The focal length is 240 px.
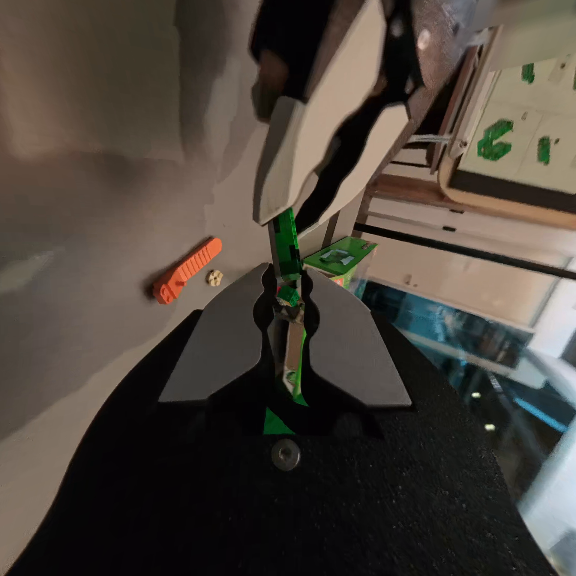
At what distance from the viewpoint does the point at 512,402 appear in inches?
141.51

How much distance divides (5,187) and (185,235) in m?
0.095

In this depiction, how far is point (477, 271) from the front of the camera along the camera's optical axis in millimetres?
3161

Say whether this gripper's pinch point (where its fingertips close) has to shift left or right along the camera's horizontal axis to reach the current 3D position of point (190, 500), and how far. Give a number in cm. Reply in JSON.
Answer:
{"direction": "left", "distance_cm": 1.7}

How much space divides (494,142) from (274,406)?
0.502 metres

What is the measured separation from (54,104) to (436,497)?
0.186 m

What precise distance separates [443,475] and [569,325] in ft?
14.185

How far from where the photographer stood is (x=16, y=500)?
0.474 ft

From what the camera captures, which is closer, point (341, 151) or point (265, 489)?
point (265, 489)

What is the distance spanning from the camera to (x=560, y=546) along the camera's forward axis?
2.058 metres

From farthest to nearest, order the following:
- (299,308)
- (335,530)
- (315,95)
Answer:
(299,308) > (315,95) > (335,530)

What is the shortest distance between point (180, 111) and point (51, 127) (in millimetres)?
72

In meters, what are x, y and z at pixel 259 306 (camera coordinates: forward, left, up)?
(0.097, 0.012, -0.008)

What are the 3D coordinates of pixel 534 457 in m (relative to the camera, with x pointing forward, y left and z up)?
(2.998, -3.057, -2.097)

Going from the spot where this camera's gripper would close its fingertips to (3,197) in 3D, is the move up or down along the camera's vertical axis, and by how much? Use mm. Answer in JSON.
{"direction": "up", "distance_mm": 29}

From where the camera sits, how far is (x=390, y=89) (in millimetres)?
126

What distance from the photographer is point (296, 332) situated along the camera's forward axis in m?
0.361

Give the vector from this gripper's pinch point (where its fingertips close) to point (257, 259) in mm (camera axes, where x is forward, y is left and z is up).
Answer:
(144, 36, 25)

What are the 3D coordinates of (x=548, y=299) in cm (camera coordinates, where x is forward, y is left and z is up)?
(288.7, -311.6, -14.2)

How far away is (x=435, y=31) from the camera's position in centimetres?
10.5

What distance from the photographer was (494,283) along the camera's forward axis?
3.104 m

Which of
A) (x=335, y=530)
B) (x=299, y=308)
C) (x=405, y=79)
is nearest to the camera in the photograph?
(x=335, y=530)

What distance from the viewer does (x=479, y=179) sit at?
39.0 centimetres

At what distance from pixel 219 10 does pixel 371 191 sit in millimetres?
2544

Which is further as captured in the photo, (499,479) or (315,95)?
(315,95)

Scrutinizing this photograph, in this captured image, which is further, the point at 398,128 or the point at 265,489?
the point at 398,128

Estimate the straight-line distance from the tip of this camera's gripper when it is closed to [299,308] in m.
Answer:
0.185
